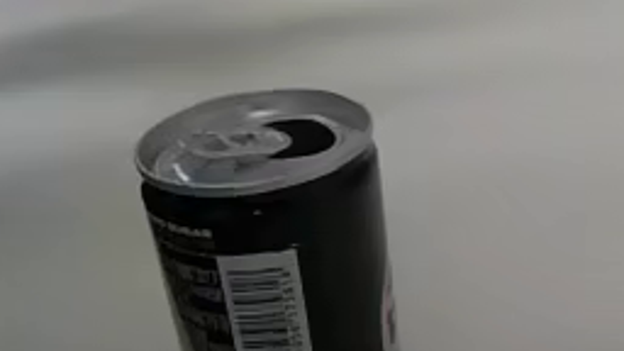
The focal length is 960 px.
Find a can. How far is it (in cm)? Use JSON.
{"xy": [269, 242], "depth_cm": 19.4}
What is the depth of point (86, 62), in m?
0.612
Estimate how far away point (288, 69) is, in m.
0.560
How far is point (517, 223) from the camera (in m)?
0.374
